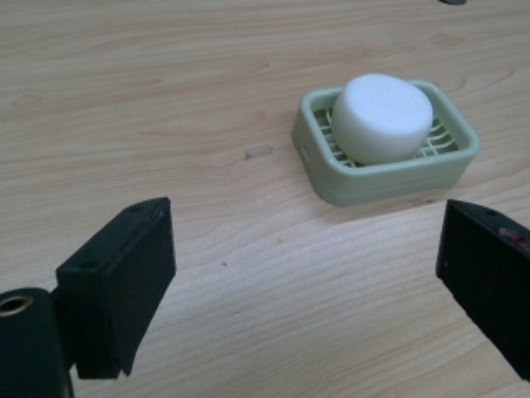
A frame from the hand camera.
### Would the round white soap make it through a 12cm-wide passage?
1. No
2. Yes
2.

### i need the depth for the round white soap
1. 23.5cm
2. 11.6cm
1.

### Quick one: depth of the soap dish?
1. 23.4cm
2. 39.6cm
1.

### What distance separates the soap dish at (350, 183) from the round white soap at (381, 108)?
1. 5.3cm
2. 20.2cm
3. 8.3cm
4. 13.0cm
1.

